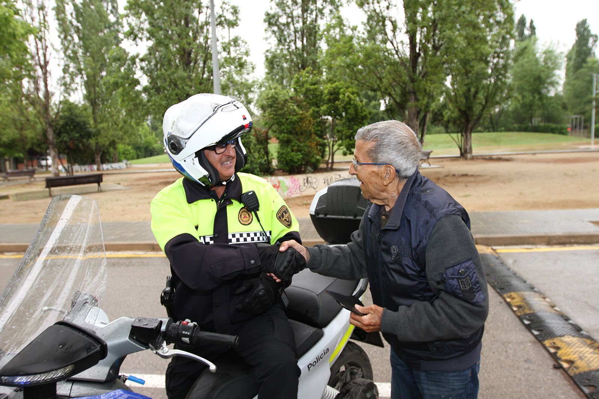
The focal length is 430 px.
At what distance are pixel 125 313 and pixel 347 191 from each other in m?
3.00

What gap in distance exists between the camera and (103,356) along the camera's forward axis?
1.44 meters

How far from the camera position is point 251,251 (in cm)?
189

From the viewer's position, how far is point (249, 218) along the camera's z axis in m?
2.16

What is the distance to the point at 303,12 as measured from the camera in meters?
34.6

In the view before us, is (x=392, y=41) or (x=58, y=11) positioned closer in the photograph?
(x=392, y=41)

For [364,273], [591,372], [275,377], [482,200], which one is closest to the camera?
[275,377]

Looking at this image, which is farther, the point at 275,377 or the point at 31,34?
the point at 31,34

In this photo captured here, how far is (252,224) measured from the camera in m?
2.16

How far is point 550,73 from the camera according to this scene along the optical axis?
59281 mm

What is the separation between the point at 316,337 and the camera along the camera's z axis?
88.4 inches

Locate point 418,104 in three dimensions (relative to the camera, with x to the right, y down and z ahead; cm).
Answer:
(446, -356, 1623)

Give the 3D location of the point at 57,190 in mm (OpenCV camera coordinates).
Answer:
(-10562, -409, 18891)

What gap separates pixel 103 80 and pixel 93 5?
22.5m

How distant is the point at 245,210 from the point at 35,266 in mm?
924

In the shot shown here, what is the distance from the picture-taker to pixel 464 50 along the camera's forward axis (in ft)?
50.2

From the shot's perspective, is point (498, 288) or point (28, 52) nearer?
point (498, 288)

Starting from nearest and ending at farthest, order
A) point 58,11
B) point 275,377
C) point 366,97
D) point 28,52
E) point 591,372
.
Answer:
point 275,377
point 591,372
point 28,52
point 58,11
point 366,97

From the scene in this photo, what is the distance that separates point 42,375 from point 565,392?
3289 mm

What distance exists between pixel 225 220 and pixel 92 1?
44349 mm

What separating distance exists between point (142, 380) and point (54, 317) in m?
0.42

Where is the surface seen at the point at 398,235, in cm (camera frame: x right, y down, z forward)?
(42, 15, 183)

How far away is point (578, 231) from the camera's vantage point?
6.93 metres
